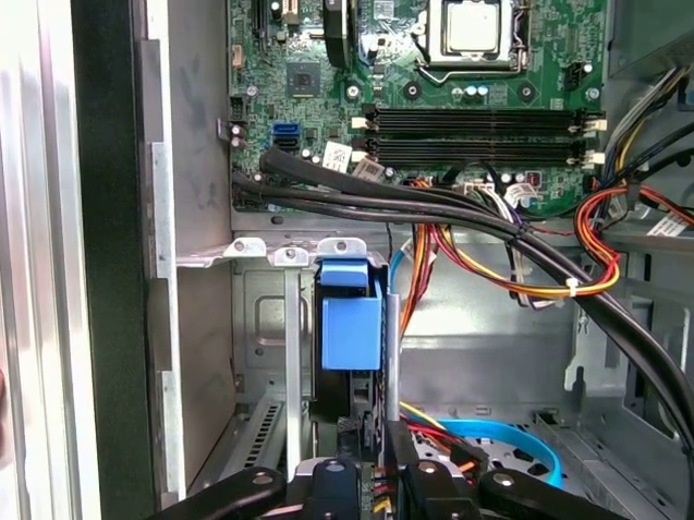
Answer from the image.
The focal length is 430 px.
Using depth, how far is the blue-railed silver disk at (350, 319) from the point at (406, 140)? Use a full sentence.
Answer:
The straight-line distance between the blue-railed silver disk at (350, 319) and the point at (406, 140) is 167 millimetres.
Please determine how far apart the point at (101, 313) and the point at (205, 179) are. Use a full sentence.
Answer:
The actual distance between the point at (101, 313) and the point at (205, 179) is close to 125 millimetres.
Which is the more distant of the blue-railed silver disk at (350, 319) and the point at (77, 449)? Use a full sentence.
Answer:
Between the point at (77, 449) and the blue-railed silver disk at (350, 319), the one that lies farther from the camera is the point at (77, 449).
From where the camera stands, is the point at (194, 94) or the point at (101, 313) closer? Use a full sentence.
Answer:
Comparing the point at (194, 94) with the point at (101, 313), the nearer to the camera is the point at (101, 313).
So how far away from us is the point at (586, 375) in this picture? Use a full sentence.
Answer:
From the lens, the point at (586, 375) is about 257 millimetres away.
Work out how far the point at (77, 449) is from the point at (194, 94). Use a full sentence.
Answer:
The straight-line distance between the point at (77, 449) and the point at (194, 94) is 284 millimetres.
